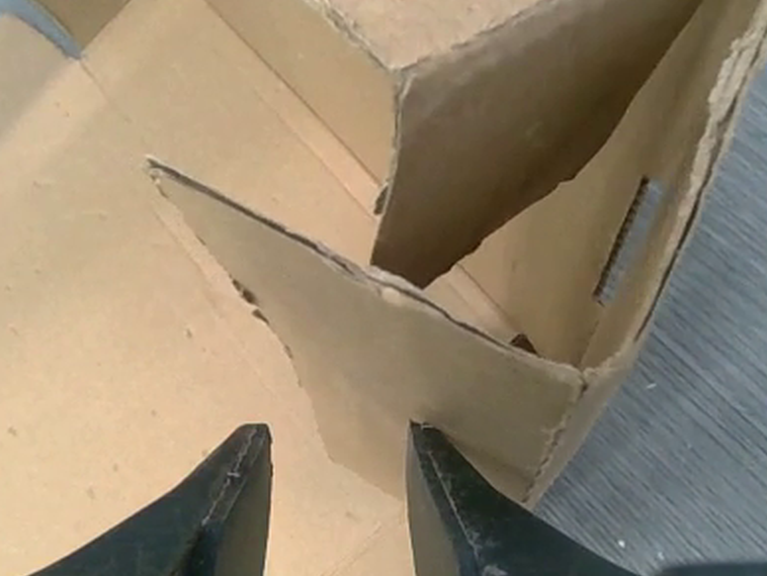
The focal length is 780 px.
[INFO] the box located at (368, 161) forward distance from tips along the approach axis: 15.5 centimeters
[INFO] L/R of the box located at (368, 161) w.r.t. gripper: Right
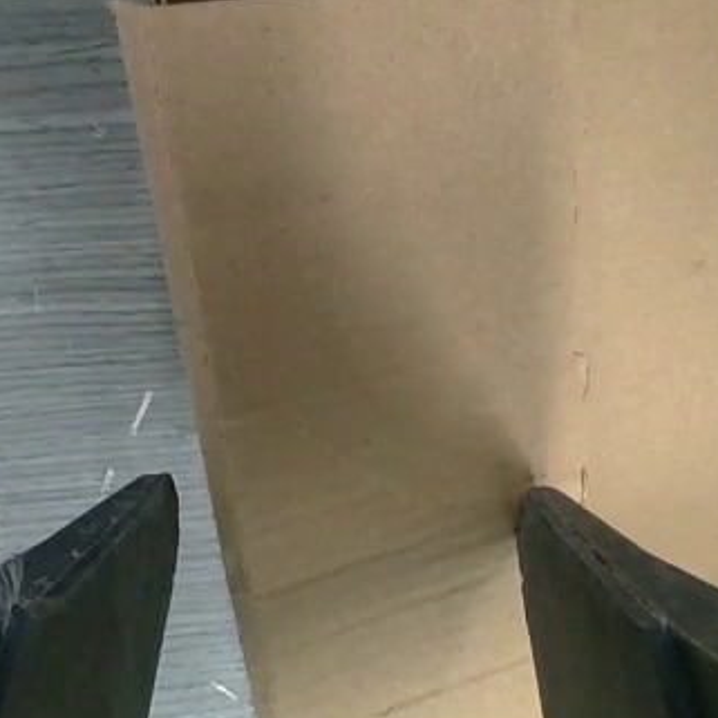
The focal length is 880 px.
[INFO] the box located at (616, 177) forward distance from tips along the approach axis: 6.8 centimeters
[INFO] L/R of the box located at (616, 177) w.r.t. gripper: Right
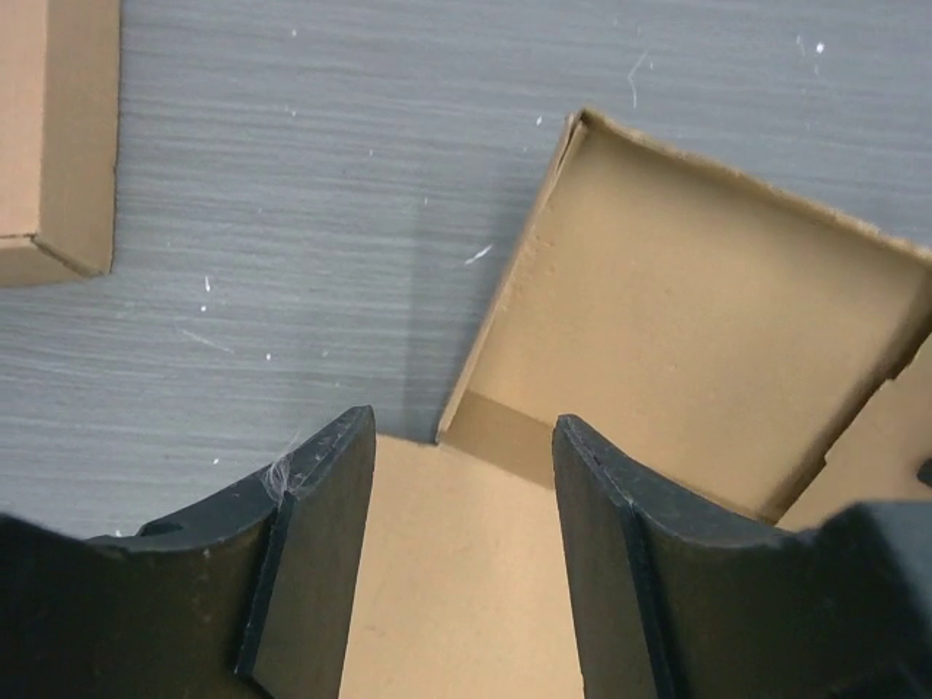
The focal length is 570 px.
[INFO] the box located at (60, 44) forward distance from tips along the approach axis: 30.0 centimeters
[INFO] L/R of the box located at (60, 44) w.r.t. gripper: Left
